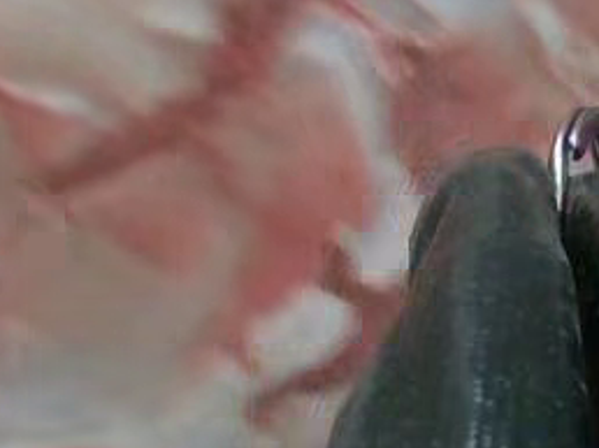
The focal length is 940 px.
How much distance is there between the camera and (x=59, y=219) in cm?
22.2

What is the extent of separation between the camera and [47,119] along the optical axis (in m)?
0.213

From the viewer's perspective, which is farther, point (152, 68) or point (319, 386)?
point (319, 386)

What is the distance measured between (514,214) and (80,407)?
0.185 meters

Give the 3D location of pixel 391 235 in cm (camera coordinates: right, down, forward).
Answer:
(2.4, 0.3, 24.6)

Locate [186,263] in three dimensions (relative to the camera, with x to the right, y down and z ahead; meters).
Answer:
(-0.026, 0.009, 0.234)

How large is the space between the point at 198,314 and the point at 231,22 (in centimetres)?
7.3

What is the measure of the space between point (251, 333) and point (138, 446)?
39mm

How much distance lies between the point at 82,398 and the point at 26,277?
1.37 inches

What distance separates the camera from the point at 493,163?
8.7 cm

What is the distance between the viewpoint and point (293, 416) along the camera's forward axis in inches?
10.23

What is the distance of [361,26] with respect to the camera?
22.2cm

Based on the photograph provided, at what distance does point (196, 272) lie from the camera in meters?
0.236

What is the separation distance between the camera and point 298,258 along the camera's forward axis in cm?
24.2

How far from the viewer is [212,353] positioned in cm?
24.6

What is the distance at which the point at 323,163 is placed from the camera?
0.766ft

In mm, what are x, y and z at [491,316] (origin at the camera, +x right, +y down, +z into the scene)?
(13, 6, 64)

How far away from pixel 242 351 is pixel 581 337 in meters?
0.185

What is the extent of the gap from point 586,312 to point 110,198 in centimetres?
16.6
